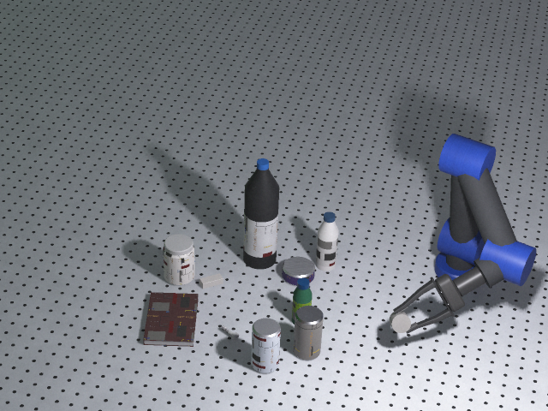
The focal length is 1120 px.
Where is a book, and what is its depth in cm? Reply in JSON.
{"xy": [171, 319], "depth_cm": 274.9}
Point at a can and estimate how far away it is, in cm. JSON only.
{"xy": [265, 345], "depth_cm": 257.5}
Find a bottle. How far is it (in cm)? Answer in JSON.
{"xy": [260, 217], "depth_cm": 284.0}
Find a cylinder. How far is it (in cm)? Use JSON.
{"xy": [400, 322], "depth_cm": 262.6}
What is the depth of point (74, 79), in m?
3.696
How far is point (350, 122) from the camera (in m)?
3.539
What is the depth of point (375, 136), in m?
3.476
